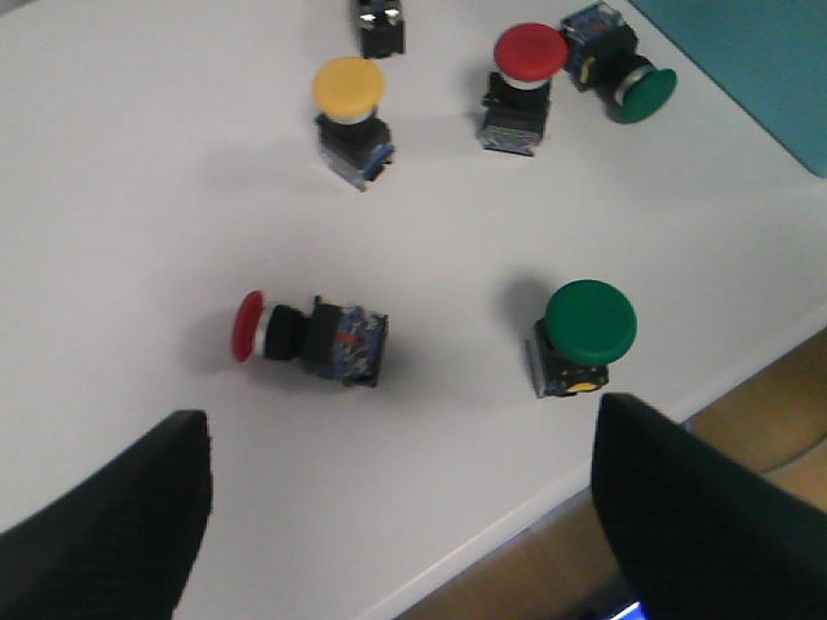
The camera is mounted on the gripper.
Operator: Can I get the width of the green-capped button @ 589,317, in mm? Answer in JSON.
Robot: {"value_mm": 38}
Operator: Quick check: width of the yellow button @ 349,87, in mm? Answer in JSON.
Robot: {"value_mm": 36}
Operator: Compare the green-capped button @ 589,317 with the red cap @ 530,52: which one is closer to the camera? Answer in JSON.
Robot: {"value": "green-capped button"}
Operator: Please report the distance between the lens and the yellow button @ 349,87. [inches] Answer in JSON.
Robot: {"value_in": 13.0}
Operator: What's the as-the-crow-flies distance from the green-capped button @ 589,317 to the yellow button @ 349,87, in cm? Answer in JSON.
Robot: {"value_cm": 17.0}
